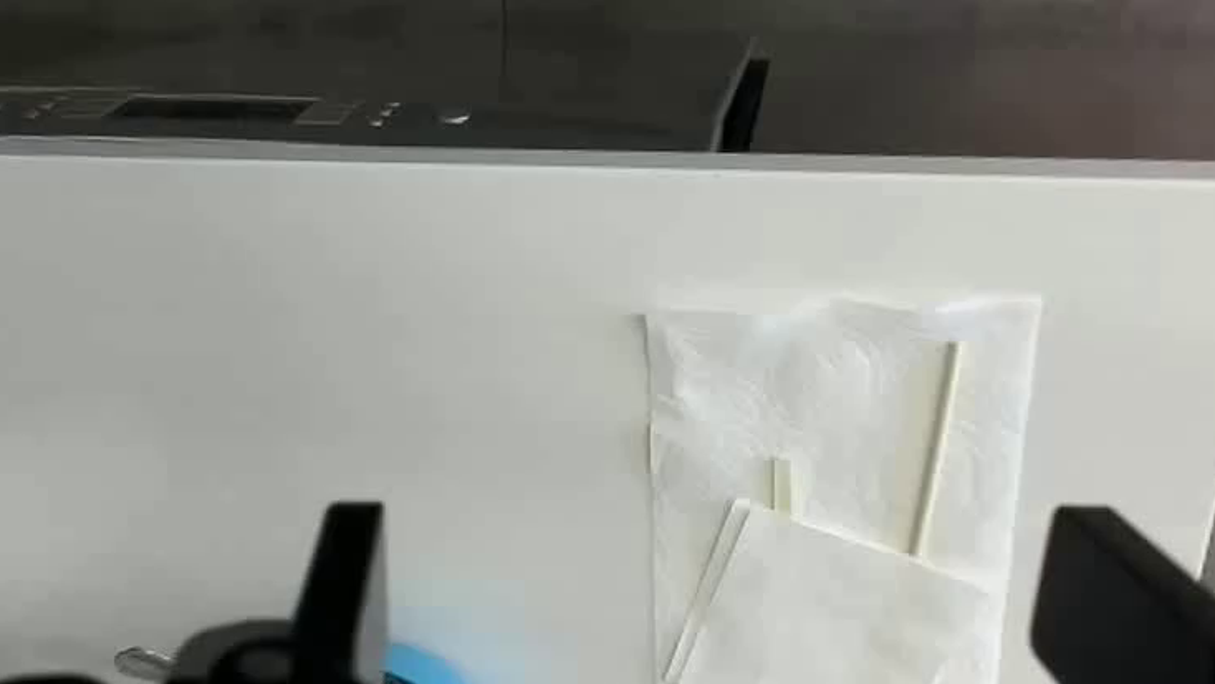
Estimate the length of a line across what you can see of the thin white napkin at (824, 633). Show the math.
True size ≈ 12.4 cm
Endpoints: (713, 588), (938, 680)
Size in pixels = √((938 − 713)² + (680 − 588)²) = 243 px
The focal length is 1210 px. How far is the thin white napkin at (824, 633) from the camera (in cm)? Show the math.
Depth = focal length × true size / size in pixels = 1210 × 12.4 / 243 = 61.7 cm
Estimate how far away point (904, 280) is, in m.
0.565
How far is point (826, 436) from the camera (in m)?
0.598
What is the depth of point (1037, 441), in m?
0.577
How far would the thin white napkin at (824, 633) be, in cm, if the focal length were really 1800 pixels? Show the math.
Depth = focal length × true size / size in pixels = 1800 × 12.4 / 243 = 91.9 cm
